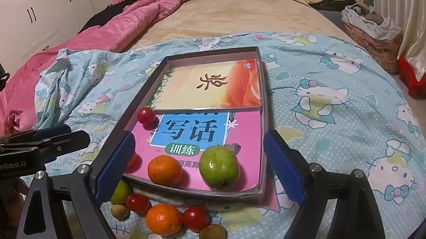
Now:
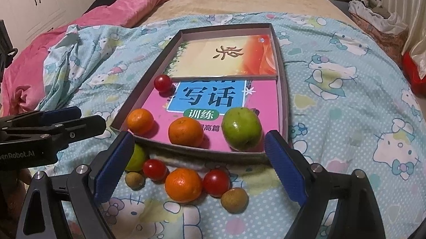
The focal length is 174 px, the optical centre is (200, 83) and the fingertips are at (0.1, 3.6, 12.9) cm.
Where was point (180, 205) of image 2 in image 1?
[162, 237]
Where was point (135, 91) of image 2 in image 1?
[120, 123]
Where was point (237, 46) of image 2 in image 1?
[221, 73]
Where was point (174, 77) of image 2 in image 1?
[157, 109]
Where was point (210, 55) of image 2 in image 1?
[194, 85]
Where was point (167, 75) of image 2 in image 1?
[150, 108]
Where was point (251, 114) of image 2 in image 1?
[228, 154]
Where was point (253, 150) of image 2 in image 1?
[230, 190]
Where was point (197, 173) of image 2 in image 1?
[176, 209]
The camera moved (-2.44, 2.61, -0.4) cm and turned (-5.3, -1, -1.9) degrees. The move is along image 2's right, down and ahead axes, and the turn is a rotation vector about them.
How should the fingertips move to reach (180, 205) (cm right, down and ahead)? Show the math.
Same point in image 1: (162, 237)
Lens distortion: too large to triangulate
Depth by eye ≈ 15.6 cm
Right of the camera ≈ -2.2 cm
Down from the camera ≈ 13.4 cm
Offset = (right, down, depth) − fingertips = (-2.2, 13.4, 15.6) − (0.1, 3.6, 12.9) = (-2.3, 9.8, 2.7) cm
Between the fingers? no
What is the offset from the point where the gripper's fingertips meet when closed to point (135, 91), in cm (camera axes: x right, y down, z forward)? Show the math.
Same point in image 1: (120, 123)
Lens distortion: too large to triangulate
Depth by eye ≈ 27.3 cm
Right of the camera ≈ -10.8 cm
Down from the camera ≈ 1.3 cm
Offset = (right, down, depth) − fingertips = (-10.8, 1.3, 27.3) − (0.1, 3.6, 12.9) = (-10.9, -2.3, 14.4) cm
Between the fingers? no
